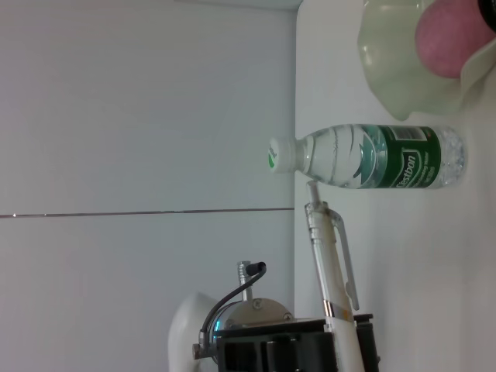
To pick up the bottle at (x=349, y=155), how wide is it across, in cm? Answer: 5.6
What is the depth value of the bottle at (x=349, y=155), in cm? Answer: 41.1
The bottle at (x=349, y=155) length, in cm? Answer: 18.0
